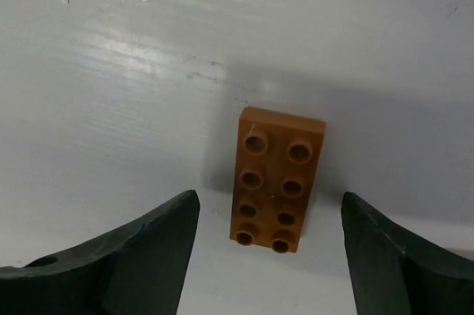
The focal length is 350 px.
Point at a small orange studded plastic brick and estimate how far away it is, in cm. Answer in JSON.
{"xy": [279, 146], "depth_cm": 12.8}
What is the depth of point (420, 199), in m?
0.143
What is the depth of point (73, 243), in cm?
19.0
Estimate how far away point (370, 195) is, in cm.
14.5
